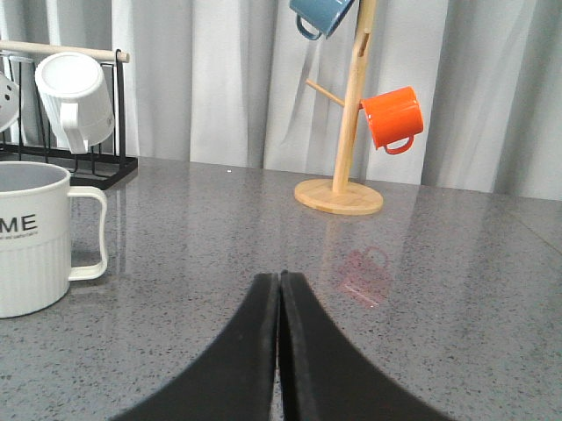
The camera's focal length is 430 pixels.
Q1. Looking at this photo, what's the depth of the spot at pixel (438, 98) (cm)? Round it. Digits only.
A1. 74

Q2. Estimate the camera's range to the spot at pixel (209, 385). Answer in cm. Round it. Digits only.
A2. 6

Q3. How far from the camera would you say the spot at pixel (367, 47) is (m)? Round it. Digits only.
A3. 0.56

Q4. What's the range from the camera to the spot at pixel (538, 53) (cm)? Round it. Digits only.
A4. 71

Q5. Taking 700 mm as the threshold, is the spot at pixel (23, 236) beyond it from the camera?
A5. Nope

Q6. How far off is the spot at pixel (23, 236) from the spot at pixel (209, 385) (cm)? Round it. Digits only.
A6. 28

